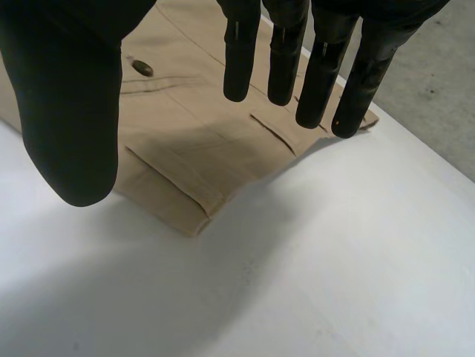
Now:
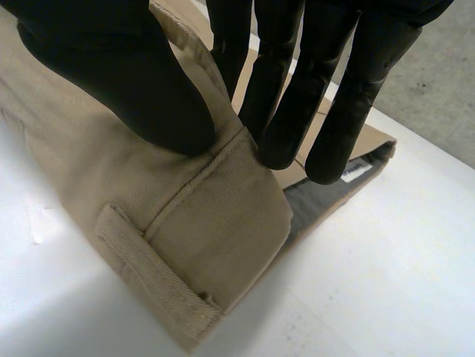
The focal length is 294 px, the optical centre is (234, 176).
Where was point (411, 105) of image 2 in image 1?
[417, 109]
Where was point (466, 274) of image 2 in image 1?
[427, 258]
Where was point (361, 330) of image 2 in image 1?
[312, 278]
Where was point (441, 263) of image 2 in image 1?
[406, 245]
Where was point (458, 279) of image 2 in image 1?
[417, 260]
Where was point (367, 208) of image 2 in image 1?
[346, 189]
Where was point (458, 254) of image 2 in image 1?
[424, 242]
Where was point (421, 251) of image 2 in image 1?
[389, 232]
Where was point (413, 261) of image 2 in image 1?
[378, 238]
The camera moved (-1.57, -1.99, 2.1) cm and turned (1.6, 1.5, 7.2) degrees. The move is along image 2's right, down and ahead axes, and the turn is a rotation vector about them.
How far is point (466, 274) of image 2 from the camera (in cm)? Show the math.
Same point in image 1: (427, 258)
Lens distortion: small
With the camera's turn undone = (427, 258) rotated by (-1.6, -1.5, -7.2) degrees = (427, 241)
Shift in x = 427 − 466 = -39 px
Pixels from centre = 427 − 234 = 193 px
Depth = (focal length × move right − pixels from centre × move ahead) ÷ shift = (294 × (-1.57) − 193 × 2.1) ÷ (-39) = (-461.58 − 405.3) ÷ (-39) = -866.88 ÷ (-39) = 22.2 cm
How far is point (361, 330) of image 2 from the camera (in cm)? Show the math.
Same point in image 1: (312, 278)
Lens distortion: small
With the camera's turn undone = (312, 278) rotated by (-1.6, -1.5, -7.2) degrees = (317, 276)
Shift in y = 276 − 330 = -54 px
Pixels from centre = 276 − 176 = 100 px
Depth = (focal length × move down − pixels from centre × move ahead) ÷ shift = (294 × (-1.99) − 100 × 2.1) ÷ (-54) = (-585.06 − 210) ÷ (-54) = -795.06 ÷ (-54) = 14.7 cm
